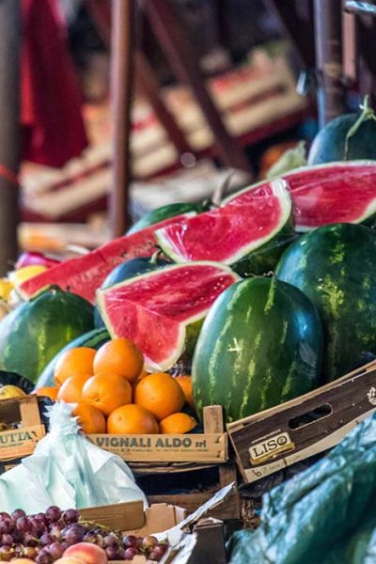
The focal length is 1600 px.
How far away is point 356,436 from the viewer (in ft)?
8.95

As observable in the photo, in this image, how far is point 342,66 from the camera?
6187mm

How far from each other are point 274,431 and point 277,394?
214 mm

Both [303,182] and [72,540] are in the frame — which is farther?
[303,182]

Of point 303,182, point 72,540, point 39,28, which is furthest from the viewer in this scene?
point 39,28

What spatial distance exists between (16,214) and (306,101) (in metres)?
4.48

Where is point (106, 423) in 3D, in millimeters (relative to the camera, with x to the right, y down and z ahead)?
(-192, 333, 3764)

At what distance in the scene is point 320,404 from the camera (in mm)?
3554

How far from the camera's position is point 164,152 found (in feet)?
41.1

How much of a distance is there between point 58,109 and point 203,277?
5767mm

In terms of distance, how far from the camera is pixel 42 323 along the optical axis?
4719mm

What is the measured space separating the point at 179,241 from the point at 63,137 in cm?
540

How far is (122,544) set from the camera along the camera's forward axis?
2.97m

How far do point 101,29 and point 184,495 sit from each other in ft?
27.3

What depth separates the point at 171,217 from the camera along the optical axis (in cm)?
535

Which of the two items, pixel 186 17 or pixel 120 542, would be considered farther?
pixel 186 17

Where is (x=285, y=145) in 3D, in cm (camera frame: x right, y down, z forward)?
(75, -106, 1236)

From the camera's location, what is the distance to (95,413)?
3708 millimetres

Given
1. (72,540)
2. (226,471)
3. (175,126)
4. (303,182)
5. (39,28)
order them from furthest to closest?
(175,126) > (39,28) > (303,182) > (226,471) > (72,540)

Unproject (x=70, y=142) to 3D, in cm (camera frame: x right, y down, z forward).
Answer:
(-74, -88, 1004)

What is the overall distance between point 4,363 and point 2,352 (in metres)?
0.03

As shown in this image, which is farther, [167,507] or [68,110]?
[68,110]

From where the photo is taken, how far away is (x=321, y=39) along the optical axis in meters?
5.92
